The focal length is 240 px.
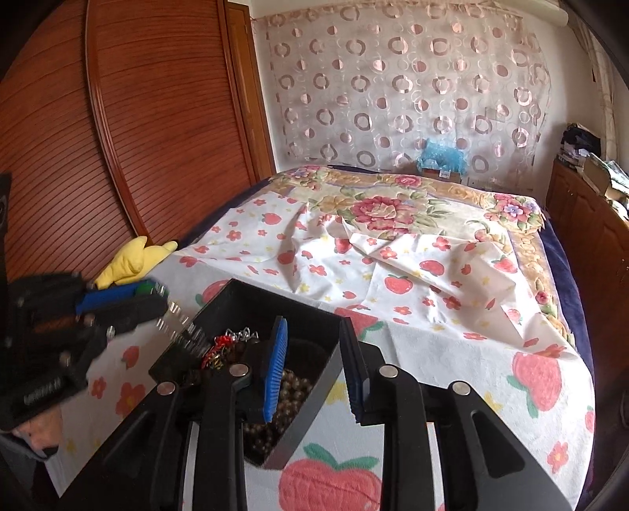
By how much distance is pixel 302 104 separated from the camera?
1729 millimetres

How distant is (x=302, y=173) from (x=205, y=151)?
0.55 m

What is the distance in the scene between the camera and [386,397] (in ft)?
0.23

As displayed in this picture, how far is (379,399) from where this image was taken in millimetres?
70

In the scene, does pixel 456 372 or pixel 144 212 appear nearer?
pixel 456 372

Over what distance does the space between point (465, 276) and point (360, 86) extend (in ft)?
5.37

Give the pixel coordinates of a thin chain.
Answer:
(180, 335)

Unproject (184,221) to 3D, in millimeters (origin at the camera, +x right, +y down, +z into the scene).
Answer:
(-550, -188, 924)

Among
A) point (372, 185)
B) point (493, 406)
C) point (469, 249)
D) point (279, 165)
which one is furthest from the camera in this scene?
point (279, 165)

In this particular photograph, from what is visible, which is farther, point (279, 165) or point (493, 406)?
point (279, 165)

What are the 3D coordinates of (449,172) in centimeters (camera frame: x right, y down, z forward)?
(96.7, -65.2, 143.0)

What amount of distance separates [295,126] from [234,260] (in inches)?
67.57

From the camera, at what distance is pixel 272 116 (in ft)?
6.24

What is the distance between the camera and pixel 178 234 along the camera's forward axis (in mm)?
905

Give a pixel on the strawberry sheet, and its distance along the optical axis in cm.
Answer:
(453,354), 19.3 cm

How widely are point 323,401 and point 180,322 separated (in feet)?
0.67

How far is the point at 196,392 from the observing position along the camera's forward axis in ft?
0.23

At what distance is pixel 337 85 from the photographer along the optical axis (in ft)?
4.96

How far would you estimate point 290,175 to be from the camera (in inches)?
49.49
